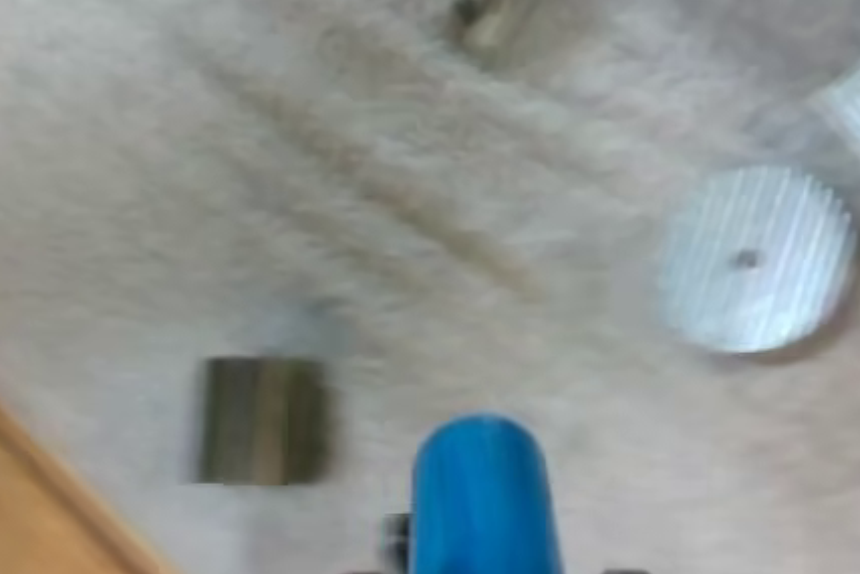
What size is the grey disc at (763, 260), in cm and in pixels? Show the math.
Physical size: about 4.9 cm
Opposite edges: (662, 252), (855, 268)
Apparent size = sqrt((855 - 662)^2 + (268 - 252)^2) = 194 px
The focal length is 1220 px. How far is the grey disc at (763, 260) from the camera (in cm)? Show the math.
Distance from the camera = focal length * physical size / apparent size = 1220 * 4.9 / 194 = 30.8 cm
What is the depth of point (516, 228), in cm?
37.6
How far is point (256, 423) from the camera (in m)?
0.39
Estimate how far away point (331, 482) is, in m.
0.40
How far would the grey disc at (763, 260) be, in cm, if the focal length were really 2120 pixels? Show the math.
Distance from the camera = focal length * physical size / apparent size = 2120 * 4.9 / 194 = 53.5 cm
